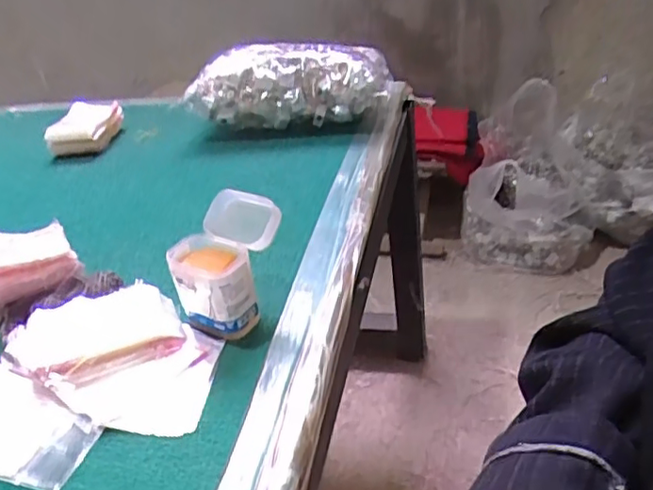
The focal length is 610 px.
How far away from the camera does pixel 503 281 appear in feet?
4.948

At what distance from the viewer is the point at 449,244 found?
163.8 centimetres

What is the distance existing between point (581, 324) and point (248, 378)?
0.245 meters

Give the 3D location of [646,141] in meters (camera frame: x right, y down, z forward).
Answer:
(0.721, -0.232, 1.373)

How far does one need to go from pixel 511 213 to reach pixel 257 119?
2.392 ft

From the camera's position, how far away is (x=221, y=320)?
49.2 cm

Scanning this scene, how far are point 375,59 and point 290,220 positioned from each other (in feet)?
0.993

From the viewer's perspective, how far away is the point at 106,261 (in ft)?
2.083

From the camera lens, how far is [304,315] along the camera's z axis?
21.34 inches

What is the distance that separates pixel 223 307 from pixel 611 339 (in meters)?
0.281

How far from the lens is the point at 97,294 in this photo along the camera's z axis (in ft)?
1.770

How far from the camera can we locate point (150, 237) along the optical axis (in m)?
0.659

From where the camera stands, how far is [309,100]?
0.831 metres

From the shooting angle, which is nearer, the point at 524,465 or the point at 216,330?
the point at 524,465

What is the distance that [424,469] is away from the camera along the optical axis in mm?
1061

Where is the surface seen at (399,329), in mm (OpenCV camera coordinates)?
(151, 176, 1272)

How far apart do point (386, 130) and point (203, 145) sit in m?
0.260

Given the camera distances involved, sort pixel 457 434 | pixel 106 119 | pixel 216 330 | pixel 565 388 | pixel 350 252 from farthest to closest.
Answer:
1. pixel 457 434
2. pixel 106 119
3. pixel 350 252
4. pixel 216 330
5. pixel 565 388

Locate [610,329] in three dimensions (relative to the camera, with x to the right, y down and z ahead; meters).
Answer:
(0.151, 0.045, 0.325)

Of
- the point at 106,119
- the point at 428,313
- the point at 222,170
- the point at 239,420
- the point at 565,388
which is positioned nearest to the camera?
the point at 565,388

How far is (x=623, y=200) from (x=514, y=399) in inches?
23.90

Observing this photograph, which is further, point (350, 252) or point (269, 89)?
point (269, 89)

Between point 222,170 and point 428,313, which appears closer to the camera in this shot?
point 222,170
